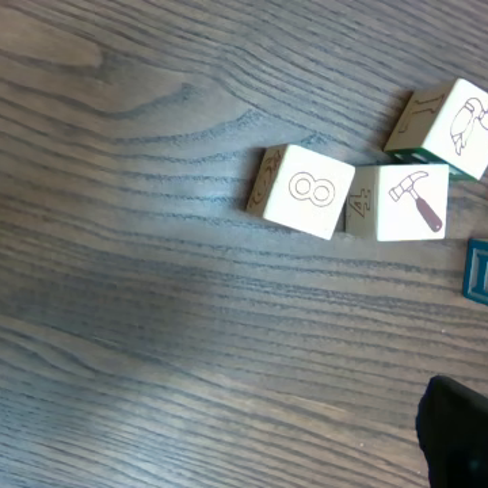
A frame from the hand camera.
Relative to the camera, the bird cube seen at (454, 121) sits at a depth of 17.1cm.
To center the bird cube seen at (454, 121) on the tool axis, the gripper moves 10.7cm to the right and 4.0cm up.
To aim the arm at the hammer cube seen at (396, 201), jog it 8.5cm to the right and 1.1cm up.
